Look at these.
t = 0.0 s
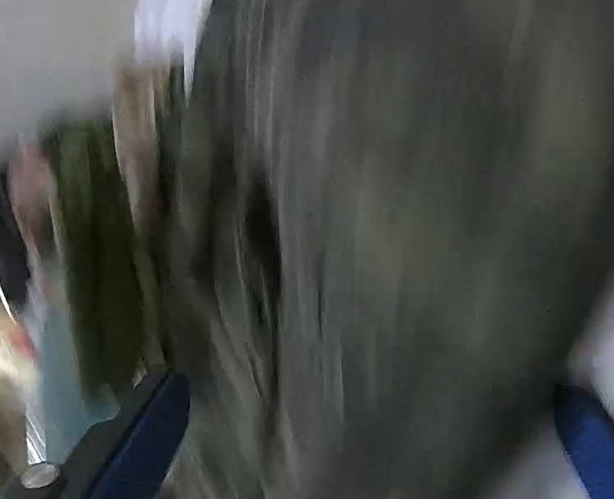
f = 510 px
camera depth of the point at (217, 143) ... 282 mm.
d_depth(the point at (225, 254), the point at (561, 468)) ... 211 mm.
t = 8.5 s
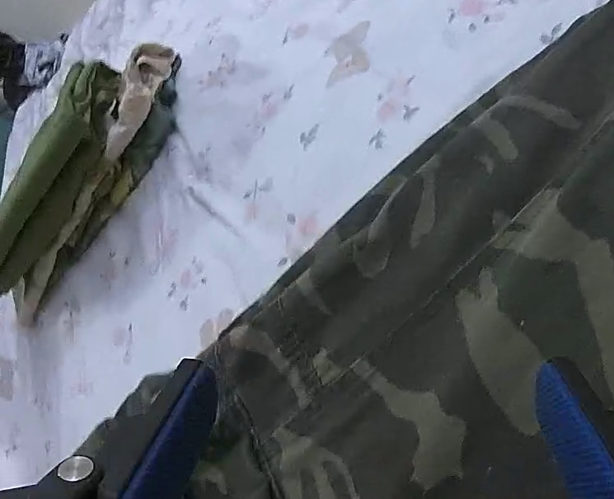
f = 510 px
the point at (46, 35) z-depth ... 1367 mm.
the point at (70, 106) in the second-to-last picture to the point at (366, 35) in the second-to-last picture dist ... 1532 mm.
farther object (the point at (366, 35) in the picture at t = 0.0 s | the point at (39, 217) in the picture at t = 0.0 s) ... The point at (39, 217) in the picture at t = 0.0 s.
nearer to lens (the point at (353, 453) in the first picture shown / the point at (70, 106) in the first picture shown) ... The point at (353, 453) in the first picture shown.
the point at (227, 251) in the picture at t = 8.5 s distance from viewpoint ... 397 mm.
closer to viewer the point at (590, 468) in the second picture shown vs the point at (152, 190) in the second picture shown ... The point at (590, 468) in the second picture shown.
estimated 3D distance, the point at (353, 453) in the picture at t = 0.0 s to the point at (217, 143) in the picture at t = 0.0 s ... 190 mm.
